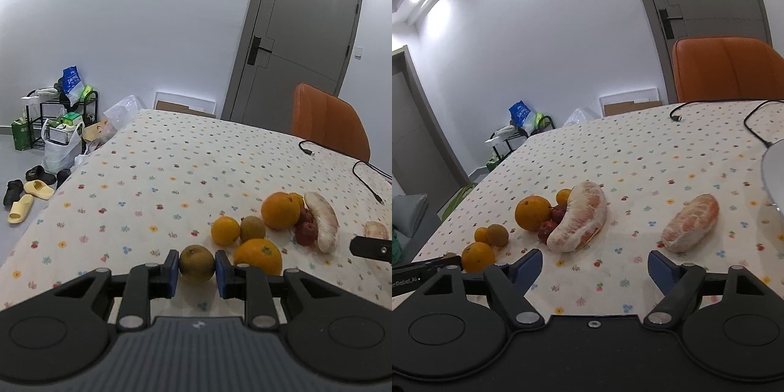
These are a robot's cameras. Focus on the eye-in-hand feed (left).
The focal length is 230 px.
Input: How far is the surface at (344,68) located from the brownish-green round fruit at (197,263)? Measure in mm.
Output: about 1957 millimetres
Input: Estimate the distance between the camera and the surface at (125,51). Measure in mm.
Output: about 1359 millimetres
Input: What depth would a depth sensor at the camera report for the surface at (343,110)? Measure in mm.
Output: about 680 millimetres
Input: What's the depth of the surface at (94,146) in this frame? Measure in mm.
Output: about 1527 millimetres
Input: Please determine how far apart the surface at (385,194) and the surface at (94,146) are. Measure in mm.
Output: about 1678 millimetres
Input: Depth to the brownish-green round fruit at (197,263), please. Measure in mm.
Output: about 133 millimetres
